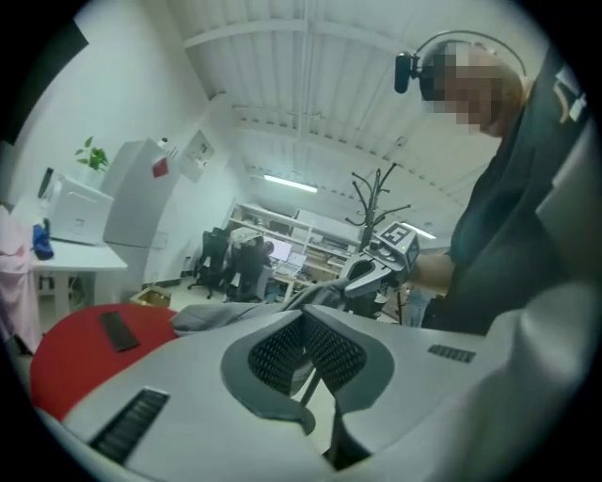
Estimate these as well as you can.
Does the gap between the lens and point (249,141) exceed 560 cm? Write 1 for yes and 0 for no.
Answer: 0
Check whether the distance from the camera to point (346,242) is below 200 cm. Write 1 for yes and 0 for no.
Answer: 0
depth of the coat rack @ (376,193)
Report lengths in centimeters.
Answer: Approximately 74 cm.
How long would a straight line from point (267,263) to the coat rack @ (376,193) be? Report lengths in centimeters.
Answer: Approximately 150 cm.
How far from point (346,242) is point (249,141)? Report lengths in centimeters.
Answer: Approximately 319 cm.
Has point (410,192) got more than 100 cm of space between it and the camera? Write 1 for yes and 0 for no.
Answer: 1
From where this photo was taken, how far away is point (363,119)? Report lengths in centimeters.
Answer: Approximately 139 cm.
